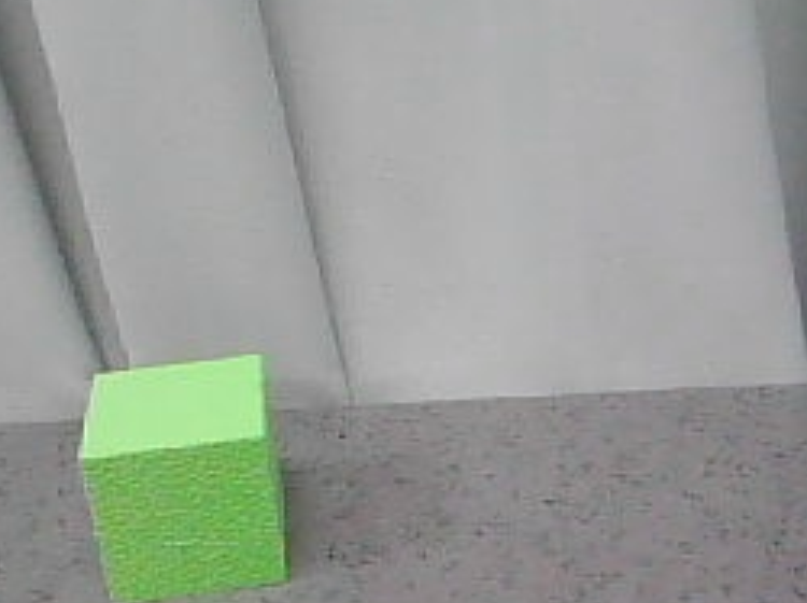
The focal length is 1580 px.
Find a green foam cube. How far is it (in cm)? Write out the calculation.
Pixel: (179, 449)
Edges: (166, 367), (198, 590)
Size in the image = √((198 − 166)² + (590 − 367)²) = 225 px
Real size ≈ 8.1 cm
Depth = focal length × real size ÷ size in the image = 1580 × 8.1 ÷ 225 = 56.9 cm
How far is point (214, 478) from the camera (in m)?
0.534
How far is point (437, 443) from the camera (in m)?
0.640
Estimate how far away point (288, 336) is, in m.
0.654
